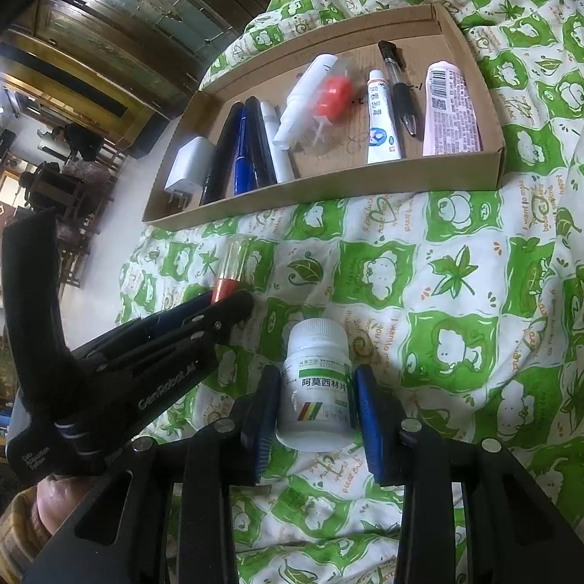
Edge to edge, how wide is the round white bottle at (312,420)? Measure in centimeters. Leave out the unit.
2.8
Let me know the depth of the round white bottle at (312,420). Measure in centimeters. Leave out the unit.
9.3
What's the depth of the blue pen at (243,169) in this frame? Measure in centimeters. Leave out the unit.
20.3
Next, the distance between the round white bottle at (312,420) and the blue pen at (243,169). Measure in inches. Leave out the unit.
7.8
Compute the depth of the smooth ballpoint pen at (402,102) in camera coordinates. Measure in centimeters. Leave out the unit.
13.9
